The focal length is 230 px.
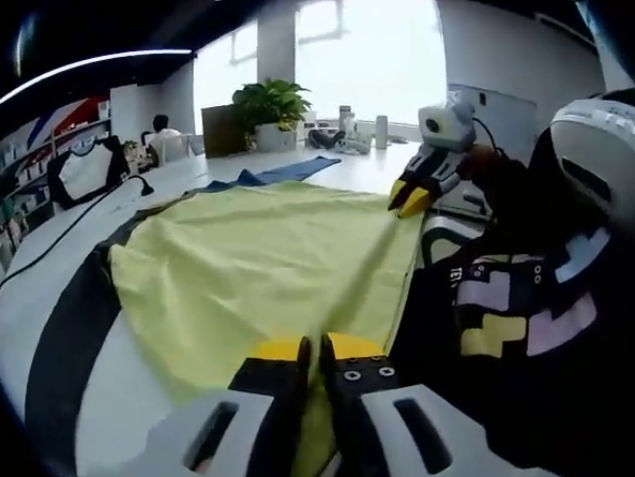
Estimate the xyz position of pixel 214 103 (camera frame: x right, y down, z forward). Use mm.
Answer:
(-1768, -2299, 3061)

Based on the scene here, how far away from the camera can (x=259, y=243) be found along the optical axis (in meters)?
0.228

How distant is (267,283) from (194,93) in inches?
183.85

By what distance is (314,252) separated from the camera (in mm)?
213

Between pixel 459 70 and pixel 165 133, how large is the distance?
10.931 ft

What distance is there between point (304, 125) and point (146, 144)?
2.842 m

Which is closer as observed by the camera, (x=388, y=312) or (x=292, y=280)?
(x=388, y=312)

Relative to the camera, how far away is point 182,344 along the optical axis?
11.5 cm

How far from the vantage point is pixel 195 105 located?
3257mm

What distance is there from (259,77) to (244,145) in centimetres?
231.7

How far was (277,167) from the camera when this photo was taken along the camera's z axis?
1.960 feet

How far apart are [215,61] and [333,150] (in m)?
3.675

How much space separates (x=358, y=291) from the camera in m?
0.164

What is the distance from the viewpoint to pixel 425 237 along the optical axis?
0.433m

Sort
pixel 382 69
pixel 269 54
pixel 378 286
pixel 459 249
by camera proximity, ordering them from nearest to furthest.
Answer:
pixel 378 286
pixel 459 249
pixel 382 69
pixel 269 54

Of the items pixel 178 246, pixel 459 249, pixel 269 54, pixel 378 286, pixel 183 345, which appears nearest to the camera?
pixel 183 345

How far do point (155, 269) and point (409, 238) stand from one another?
26.5 cm

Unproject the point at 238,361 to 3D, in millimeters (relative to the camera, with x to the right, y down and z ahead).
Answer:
(-45, 71, 110)

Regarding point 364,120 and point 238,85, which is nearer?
point 364,120

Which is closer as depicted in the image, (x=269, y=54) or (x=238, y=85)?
(x=269, y=54)

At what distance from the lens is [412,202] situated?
26.6 cm

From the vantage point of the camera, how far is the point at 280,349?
0.091 meters

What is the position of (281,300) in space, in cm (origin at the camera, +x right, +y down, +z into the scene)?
(-2.6, 4.4, 15.6)
